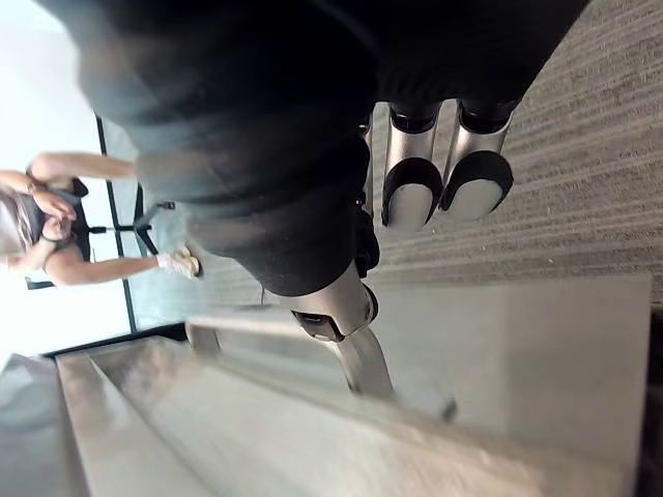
Between the surface at [161, 191] and the surface at [542, 174], the lens is nearest to the surface at [161, 191].
The camera is separated from the surface at [378, 251] by 14 cm.
The surface at [591, 22] has a depth from the camera of 46 cm.
Of the surface at [299, 295] and the surface at [610, 68], the one sitting further away is the surface at [610, 68].
